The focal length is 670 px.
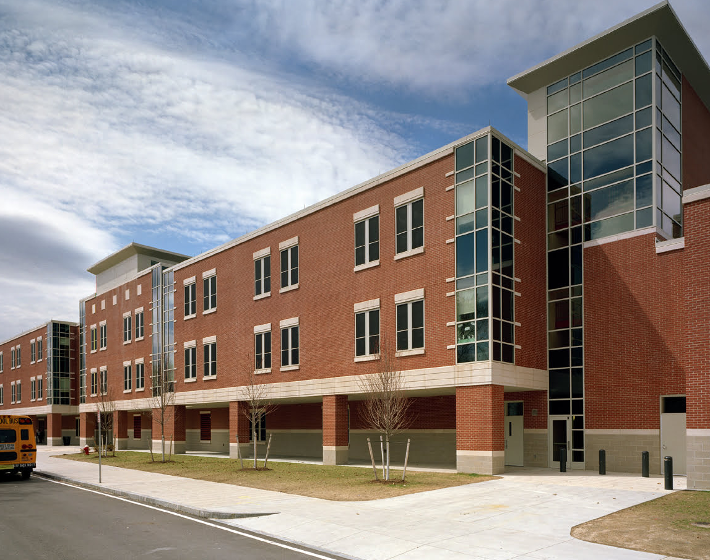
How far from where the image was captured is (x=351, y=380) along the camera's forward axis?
1239 inches

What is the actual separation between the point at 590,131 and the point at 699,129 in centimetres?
649

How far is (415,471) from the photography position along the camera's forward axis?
26261mm

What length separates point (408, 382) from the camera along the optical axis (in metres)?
27.9

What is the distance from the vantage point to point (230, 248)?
43060 mm

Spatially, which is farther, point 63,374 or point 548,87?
point 63,374

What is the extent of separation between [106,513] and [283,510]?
15.8 feet

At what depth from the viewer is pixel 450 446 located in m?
30.7

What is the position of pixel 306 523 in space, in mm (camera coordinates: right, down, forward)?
(-1089, 5434, 14926)

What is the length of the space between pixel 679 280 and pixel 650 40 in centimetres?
982

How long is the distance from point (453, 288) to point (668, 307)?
25.9 ft

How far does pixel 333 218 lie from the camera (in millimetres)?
33903

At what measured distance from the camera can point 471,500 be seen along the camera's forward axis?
1788 centimetres

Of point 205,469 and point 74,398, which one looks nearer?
point 205,469

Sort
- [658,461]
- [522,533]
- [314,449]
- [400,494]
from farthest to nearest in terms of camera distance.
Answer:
[314,449] → [658,461] → [400,494] → [522,533]

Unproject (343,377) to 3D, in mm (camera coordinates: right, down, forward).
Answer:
(-533, 4680, 32015)

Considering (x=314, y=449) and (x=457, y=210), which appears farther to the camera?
(x=314, y=449)

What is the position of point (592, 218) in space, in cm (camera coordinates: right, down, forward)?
(970, -250, 2733)

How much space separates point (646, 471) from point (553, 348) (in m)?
6.52

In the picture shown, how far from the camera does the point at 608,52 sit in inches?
1098

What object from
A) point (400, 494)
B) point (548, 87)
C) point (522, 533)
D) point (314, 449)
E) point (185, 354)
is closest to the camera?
point (522, 533)

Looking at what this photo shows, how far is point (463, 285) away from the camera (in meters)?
26.2

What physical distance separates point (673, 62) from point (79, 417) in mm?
62947
